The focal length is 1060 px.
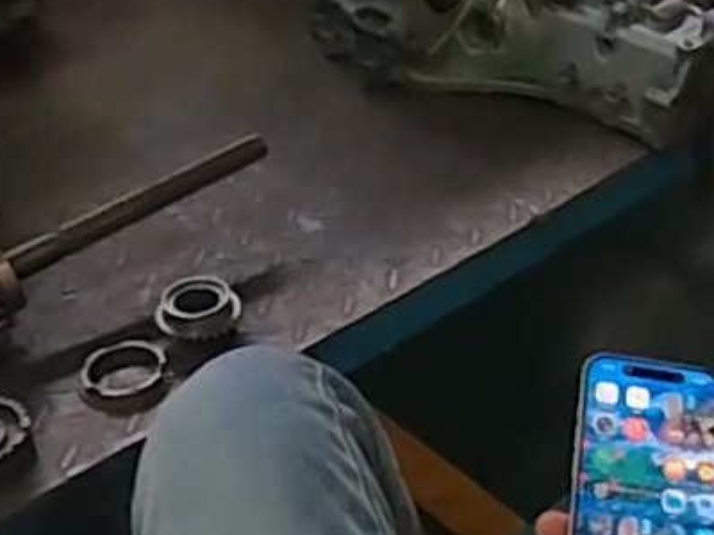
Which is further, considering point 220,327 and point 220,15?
point 220,15

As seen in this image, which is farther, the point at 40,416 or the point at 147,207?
the point at 147,207

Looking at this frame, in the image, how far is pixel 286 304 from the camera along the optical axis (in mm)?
709

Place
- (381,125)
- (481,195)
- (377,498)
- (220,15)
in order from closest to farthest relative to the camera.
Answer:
(377,498) < (481,195) < (381,125) < (220,15)

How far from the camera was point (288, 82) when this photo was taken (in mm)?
980

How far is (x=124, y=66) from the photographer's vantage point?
1.042 metres

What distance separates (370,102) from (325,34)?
136 millimetres

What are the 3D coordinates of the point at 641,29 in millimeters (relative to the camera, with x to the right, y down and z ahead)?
(234, -196, 856)

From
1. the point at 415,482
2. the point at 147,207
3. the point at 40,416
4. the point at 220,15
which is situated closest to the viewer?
the point at 40,416

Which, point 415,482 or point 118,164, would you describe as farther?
point 415,482

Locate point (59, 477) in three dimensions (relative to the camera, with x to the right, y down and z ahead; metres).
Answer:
(-0.162, 0.115, 0.594)

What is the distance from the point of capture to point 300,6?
1.159 metres

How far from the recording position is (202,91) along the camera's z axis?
3.196 ft

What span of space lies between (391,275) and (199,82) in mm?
358

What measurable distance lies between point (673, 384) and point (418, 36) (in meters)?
0.492

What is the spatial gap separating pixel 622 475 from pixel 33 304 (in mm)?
417

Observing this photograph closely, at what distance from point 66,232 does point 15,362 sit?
3.42 inches

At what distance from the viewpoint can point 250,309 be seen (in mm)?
706

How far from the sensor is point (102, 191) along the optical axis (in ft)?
2.765

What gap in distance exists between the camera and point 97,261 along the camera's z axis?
2.520 ft

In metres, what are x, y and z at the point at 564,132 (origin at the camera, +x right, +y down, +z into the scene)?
(0.175, -0.114, 0.881)

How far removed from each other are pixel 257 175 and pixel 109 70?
27.2cm

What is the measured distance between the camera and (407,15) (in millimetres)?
911
